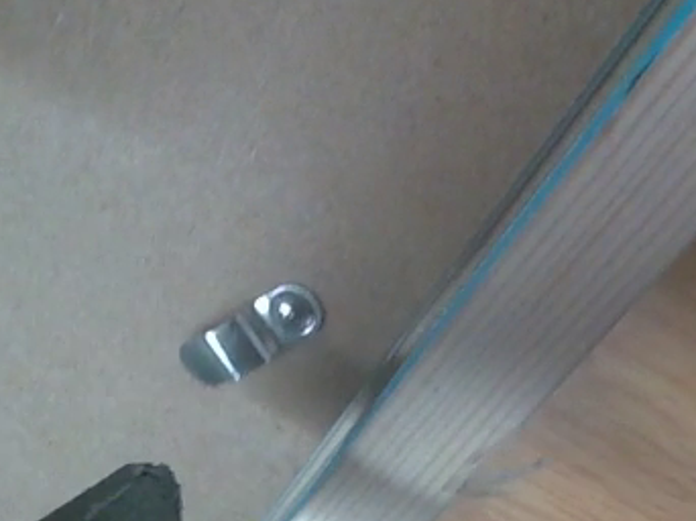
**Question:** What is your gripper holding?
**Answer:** Nothing that can be seen.

**Question:** Which has the lower depth value, the point at (652, 265) or the backing board near (174, 13)?
**Answer:** the point at (652, 265)

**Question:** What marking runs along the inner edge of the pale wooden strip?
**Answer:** A thin blue line runs along its inner edge.

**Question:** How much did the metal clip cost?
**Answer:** The photo can't show that.

